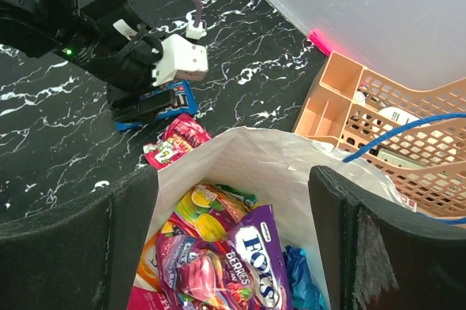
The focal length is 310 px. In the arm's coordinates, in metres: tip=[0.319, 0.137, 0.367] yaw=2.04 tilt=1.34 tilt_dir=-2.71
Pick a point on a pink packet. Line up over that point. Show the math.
Pink packet: pixel (184, 135)
Going straight down, the gripper lands at: (203, 239)
Offset right in the picture ≈ -0.034 m
Offset up in the picture ≈ 0.178 m
Picture right, in the arm's axes = (cos(yaw), sin(yaw)) = (cos(2.04), sin(2.04)) = (-0.452, 0.892)
Picture up, in the arm's axes = (-sin(yaw), cos(yaw)) = (-0.892, -0.452)
Move = offset right * picture right + offset up * picture up = -0.034 * (-0.452, 0.892) + 0.178 * (-0.892, -0.452) = (-0.143, -0.111) m
Target = tip + move = (0.319, 0.137) + (-0.143, -0.111) = (0.176, 0.026) m
Distance to move = sqrt((-0.143)^2 + (-0.111)^2) = 0.181 m
Lined up to begin with (within 0.02 m)? 0.181 >= 0.02, so no
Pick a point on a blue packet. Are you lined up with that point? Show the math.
Blue packet: pixel (307, 298)
Going straight down, the gripper lands at: (203, 239)
Offset right in the picture ≈ 0.128 m
Offset up in the picture ≈ -0.062 m
Picture right, in the arm's axes = (cos(yaw), sin(yaw)) = (cos(2.04), sin(2.04)) = (-0.452, 0.892)
Picture up, in the arm's axes = (-sin(yaw), cos(yaw)) = (-0.892, -0.452)
Move = offset right * picture right + offset up * picture up = 0.128 * (-0.452, 0.892) + (-0.062) * (-0.892, -0.452) = (-0.003, 0.142) m
Target = tip + move = (0.319, 0.137) + (-0.003, 0.142) = (0.316, 0.279) m
Distance to move = sqrt((-0.003)^2 + 0.142^2) = 0.142 m
Lined up (within 0.02 m)? 0.142 >= 0.02, so no
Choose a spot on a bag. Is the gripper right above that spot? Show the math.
Bag: pixel (263, 162)
Going straight down, the gripper lands at: (203, 239)
Offset right in the picture ≈ 0.049 m
Offset up in the picture ≈ 0.059 m
Picture right, in the arm's axes = (cos(yaw), sin(yaw)) = (cos(2.04), sin(2.04)) = (-0.452, 0.892)
Picture up, in the arm's axes = (-sin(yaw), cos(yaw)) = (-0.892, -0.452)
Move = offset right * picture right + offset up * picture up = 0.049 * (-0.452, 0.892) + 0.059 * (-0.892, -0.452) = (-0.075, 0.017) m
Target = tip + move = (0.319, 0.137) + (-0.075, 0.017) = (0.244, 0.154) m
Distance to move = sqrt((-0.075)^2 + 0.017^2) = 0.077 m
Lined up (within 0.02 m)? 0.077 >= 0.02, so no
